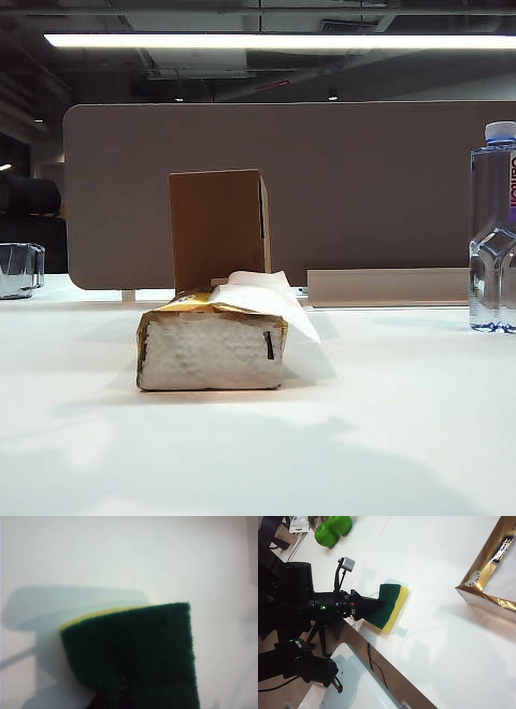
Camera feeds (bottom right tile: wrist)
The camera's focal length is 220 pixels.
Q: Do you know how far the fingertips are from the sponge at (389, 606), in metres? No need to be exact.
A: Roughly 0.39 metres.
